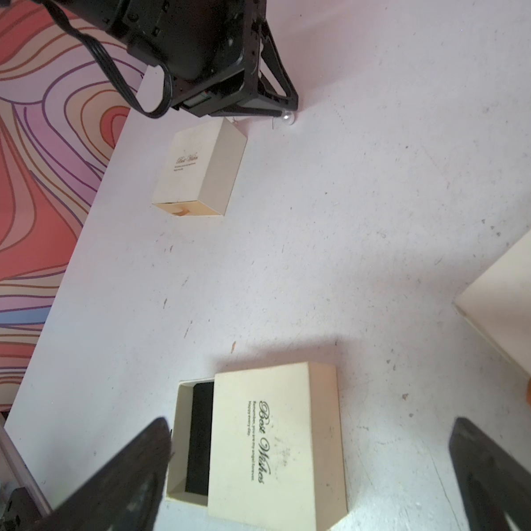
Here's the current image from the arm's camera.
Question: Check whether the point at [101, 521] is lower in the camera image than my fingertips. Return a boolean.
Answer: True.

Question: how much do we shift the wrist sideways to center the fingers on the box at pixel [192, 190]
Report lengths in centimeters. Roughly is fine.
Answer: Left: 12 cm.

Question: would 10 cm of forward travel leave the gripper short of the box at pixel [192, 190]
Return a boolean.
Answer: True

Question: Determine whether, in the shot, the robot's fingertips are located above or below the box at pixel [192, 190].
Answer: Below.

